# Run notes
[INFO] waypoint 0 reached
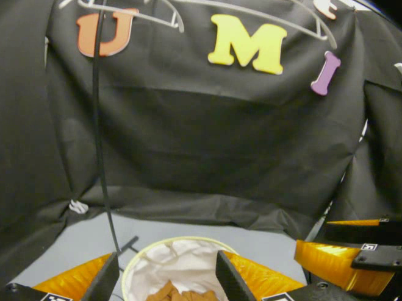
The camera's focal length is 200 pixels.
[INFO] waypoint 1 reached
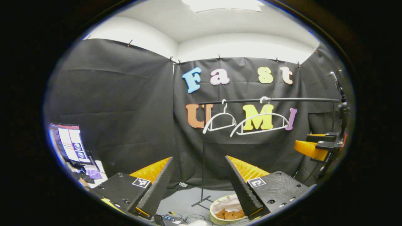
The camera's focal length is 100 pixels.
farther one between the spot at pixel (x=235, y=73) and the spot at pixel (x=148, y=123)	The spot at pixel (x=235, y=73)
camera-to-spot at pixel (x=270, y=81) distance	83.6 cm
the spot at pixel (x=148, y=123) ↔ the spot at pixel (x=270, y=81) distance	129.2 cm
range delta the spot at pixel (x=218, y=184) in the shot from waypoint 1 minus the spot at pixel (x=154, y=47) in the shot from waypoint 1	-18.8 cm
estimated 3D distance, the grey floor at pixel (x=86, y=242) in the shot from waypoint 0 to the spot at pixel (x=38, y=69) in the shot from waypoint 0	104.6 cm
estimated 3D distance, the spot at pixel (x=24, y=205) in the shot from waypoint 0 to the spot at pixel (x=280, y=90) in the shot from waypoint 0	134.3 cm
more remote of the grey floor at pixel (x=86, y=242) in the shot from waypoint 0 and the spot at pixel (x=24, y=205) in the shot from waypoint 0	The grey floor at pixel (x=86, y=242) in the shot from waypoint 0
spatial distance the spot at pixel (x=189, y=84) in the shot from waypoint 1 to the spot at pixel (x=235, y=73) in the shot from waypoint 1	52.1 cm
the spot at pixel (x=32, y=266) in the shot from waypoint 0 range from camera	55.9 cm
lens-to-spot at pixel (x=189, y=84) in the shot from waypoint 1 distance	108.6 cm
